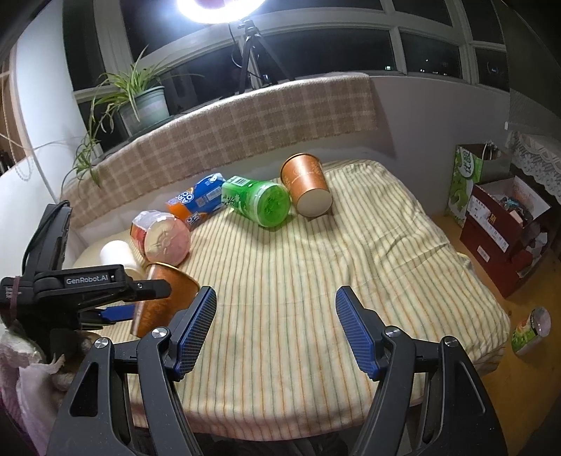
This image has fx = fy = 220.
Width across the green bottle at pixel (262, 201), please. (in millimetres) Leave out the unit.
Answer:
56
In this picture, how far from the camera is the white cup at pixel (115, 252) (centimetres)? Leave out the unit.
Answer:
26.4
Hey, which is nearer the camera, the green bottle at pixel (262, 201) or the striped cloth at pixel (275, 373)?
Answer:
striped cloth
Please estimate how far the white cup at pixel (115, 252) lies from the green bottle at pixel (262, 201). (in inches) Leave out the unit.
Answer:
9.4
